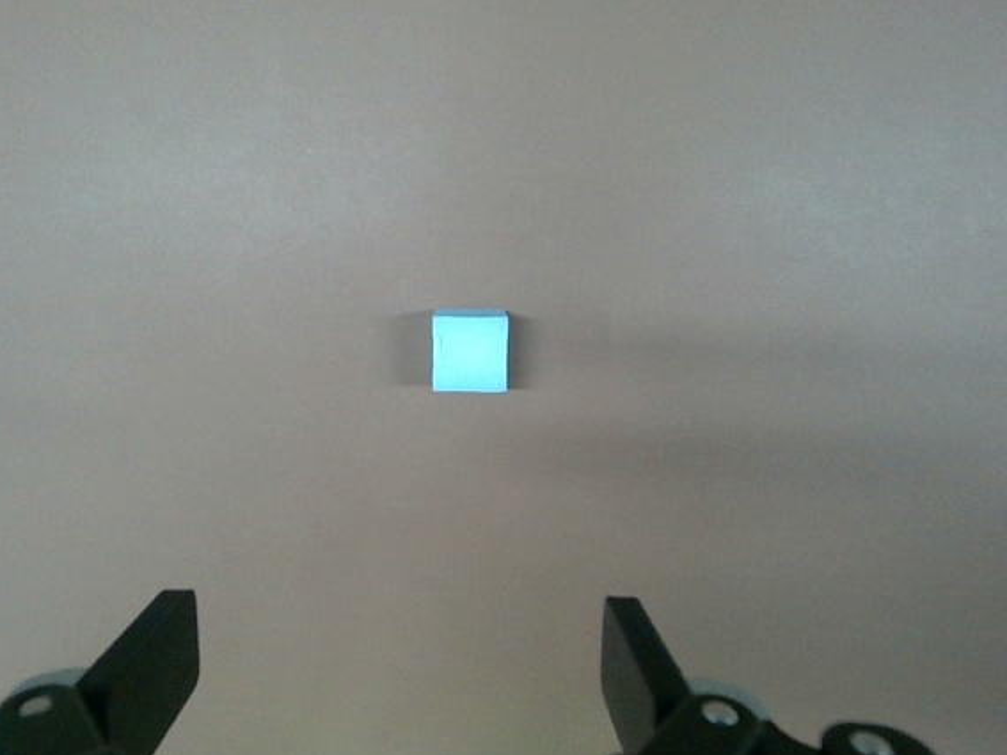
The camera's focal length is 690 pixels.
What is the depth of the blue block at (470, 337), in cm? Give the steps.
Physical span ≈ 6.5 cm
Opposite edges: (470, 309), (470, 391)
Apparent span = 391 − 309 = 82 px
Depth = focal length × physical span ÷ apparent span = 690 × 6.5 ÷ 82 = 54.7 cm
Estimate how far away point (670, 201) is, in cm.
57.7
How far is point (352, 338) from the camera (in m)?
0.605
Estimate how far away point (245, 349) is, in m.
0.610
